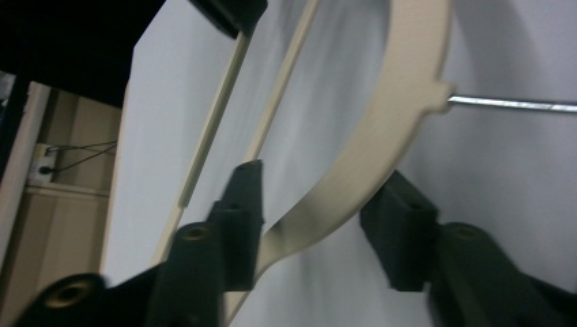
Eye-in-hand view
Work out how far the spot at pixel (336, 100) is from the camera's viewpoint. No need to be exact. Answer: Looks like 15cm.
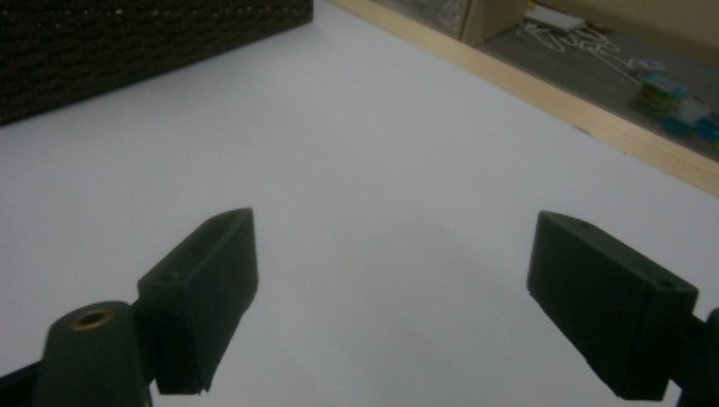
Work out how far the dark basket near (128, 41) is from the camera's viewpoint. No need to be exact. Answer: Looks like 36cm.
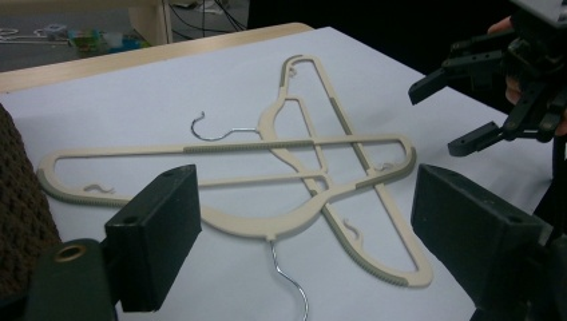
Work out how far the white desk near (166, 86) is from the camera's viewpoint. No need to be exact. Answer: Looks like 41cm.
